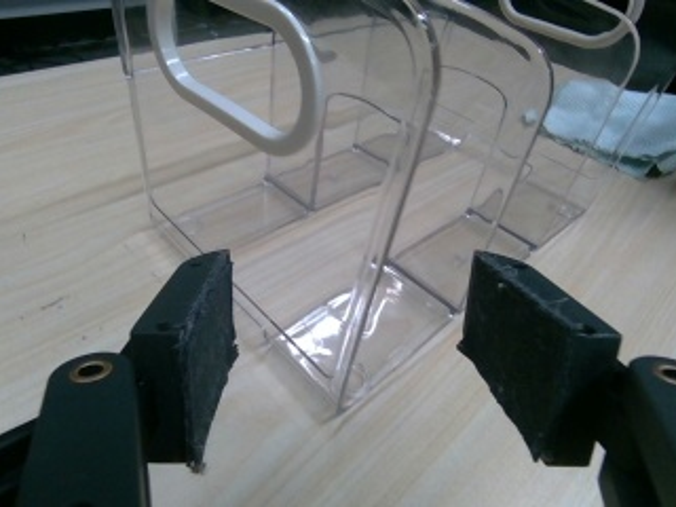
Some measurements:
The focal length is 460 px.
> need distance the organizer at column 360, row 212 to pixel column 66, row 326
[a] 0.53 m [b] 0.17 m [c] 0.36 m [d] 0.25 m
[b]
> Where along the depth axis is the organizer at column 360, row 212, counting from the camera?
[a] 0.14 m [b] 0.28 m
[b]
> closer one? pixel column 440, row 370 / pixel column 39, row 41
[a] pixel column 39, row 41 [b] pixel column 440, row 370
[b]
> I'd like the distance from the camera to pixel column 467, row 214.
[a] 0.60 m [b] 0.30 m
[b]
